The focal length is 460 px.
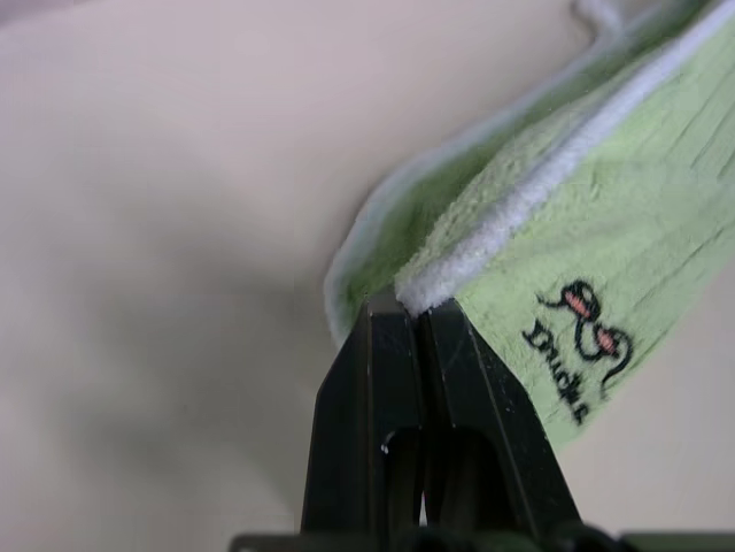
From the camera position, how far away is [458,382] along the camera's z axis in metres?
0.066

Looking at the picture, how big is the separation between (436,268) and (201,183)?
0.103 m

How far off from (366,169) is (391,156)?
1.1 cm

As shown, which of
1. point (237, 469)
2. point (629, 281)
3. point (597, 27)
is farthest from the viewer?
point (597, 27)

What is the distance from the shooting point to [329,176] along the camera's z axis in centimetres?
16.0

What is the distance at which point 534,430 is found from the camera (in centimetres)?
6.3

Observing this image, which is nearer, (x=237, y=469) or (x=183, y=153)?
(x=237, y=469)

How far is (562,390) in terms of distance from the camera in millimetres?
128

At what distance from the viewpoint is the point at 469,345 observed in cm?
7.1

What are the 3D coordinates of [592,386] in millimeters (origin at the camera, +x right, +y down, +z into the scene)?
(66, 32, 133)

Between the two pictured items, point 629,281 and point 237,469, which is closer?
point 237,469

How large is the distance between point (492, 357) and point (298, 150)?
4.63 inches

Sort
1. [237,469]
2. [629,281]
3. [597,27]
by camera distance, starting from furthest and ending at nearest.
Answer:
[597,27] > [629,281] > [237,469]

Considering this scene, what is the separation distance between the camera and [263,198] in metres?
0.153

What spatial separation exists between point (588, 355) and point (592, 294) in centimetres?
1.9

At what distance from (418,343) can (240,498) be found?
0.072 m

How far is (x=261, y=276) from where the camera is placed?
0.141 meters

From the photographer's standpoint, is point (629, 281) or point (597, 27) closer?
point (629, 281)

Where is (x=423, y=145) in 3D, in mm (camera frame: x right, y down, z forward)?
(21, -50, 172)

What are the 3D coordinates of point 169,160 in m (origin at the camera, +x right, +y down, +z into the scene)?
(-0.067, -0.040, 0.153)

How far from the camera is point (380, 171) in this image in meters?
0.163

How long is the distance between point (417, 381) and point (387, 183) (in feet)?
0.342

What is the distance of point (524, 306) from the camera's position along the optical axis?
0.128 metres
